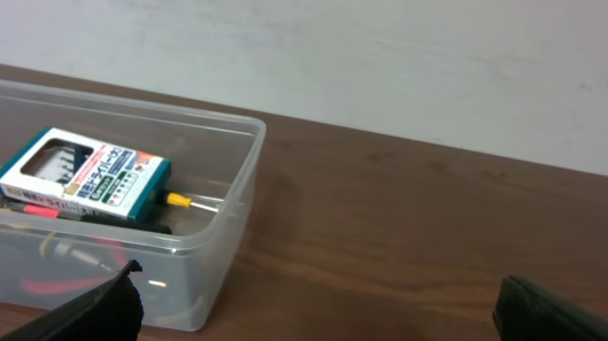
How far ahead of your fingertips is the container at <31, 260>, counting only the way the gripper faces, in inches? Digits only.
4.7
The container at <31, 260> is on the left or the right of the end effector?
left
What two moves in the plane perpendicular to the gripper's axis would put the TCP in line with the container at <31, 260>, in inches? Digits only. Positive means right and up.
-7.2, -3.2
